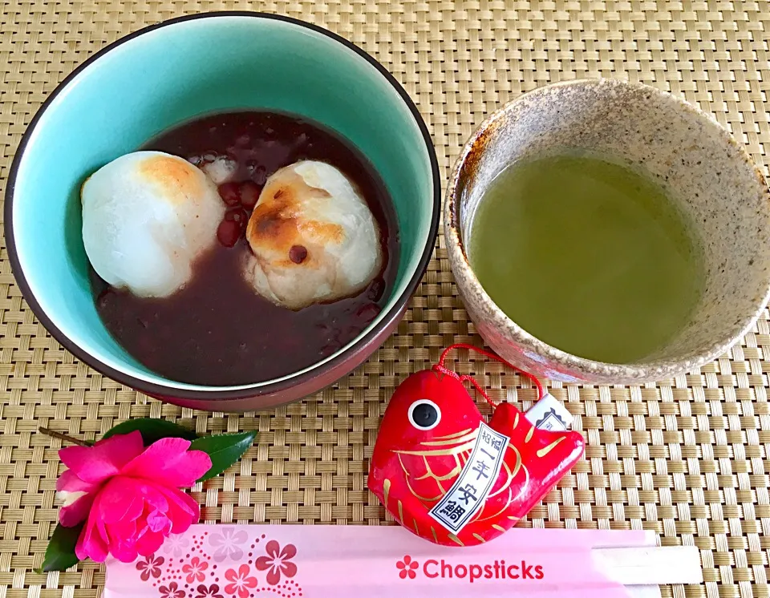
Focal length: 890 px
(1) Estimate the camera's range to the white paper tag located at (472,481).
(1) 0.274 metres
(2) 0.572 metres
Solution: (1) 0.274 metres
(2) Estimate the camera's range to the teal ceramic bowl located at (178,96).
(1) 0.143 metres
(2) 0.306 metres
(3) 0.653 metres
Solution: (2) 0.306 metres
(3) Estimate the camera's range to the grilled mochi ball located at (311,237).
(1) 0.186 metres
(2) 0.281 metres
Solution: (2) 0.281 metres
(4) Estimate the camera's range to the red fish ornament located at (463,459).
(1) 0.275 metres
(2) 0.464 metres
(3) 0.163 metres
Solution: (1) 0.275 metres
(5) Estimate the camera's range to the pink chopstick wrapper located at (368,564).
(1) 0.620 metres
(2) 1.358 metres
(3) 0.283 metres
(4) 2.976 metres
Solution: (3) 0.283 metres
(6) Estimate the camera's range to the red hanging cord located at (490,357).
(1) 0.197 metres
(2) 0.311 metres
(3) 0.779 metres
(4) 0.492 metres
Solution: (2) 0.311 metres
